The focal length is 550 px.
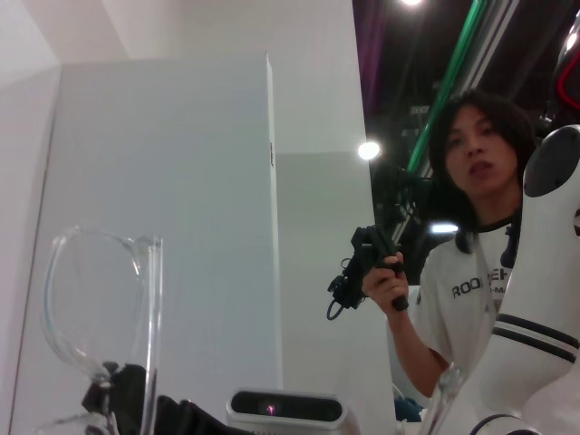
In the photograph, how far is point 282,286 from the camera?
1.834 meters

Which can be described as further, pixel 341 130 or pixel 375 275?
pixel 341 130

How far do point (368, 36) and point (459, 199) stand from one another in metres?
3.268

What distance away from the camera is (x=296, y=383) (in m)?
1.707

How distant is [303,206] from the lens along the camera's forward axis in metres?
1.936

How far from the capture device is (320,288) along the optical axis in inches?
71.83

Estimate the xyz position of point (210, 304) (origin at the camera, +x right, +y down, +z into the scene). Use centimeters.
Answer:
(-10.8, 12.5, 81.7)

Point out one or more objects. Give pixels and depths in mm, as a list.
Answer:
- lens (96,303): 803 mm
- person (470,262): 1085 mm

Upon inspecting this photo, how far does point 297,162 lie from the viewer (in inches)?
78.53

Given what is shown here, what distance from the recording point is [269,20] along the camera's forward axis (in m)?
2.231

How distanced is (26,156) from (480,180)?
31.54 inches

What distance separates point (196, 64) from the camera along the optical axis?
0.988m

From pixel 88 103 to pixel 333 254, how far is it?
3.577 ft

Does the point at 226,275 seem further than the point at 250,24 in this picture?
No

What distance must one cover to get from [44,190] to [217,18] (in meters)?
1.544

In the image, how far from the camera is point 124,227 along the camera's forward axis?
0.863 meters

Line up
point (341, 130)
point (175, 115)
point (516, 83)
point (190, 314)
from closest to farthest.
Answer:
point (190, 314) < point (175, 115) < point (341, 130) < point (516, 83)

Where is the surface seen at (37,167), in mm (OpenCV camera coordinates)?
(-389, -83, 879)
